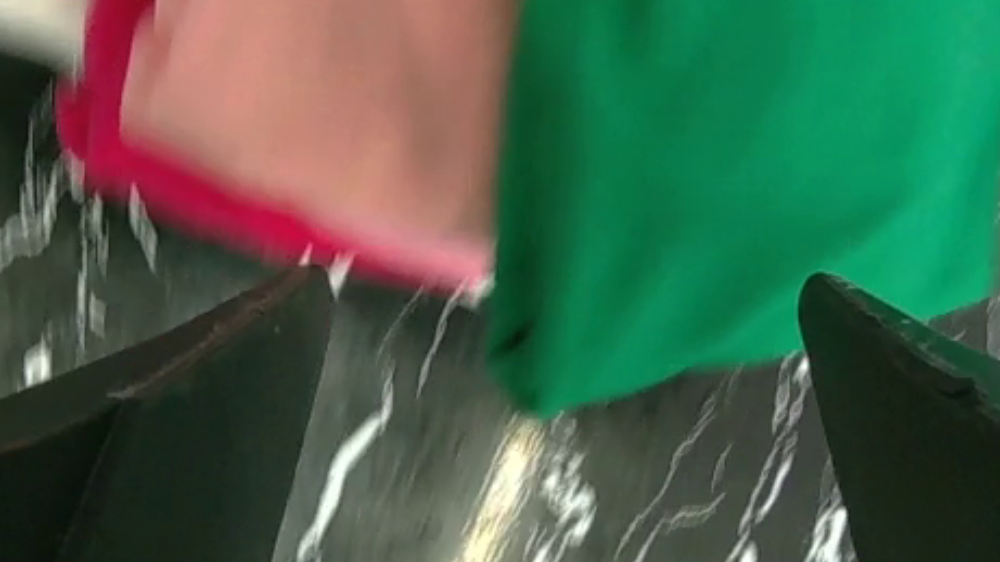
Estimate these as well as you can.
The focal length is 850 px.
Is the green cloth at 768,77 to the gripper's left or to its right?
right
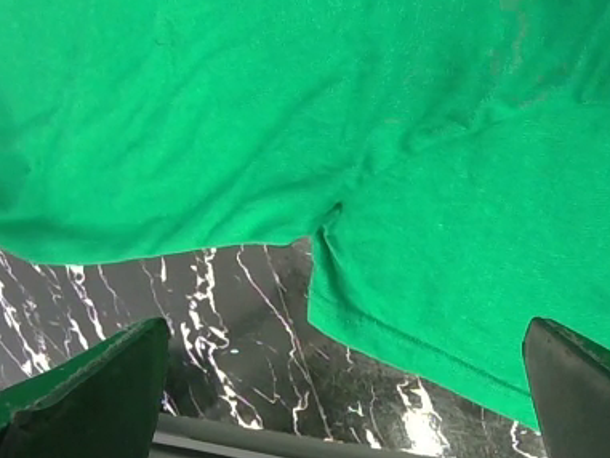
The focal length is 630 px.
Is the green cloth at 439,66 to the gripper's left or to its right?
right
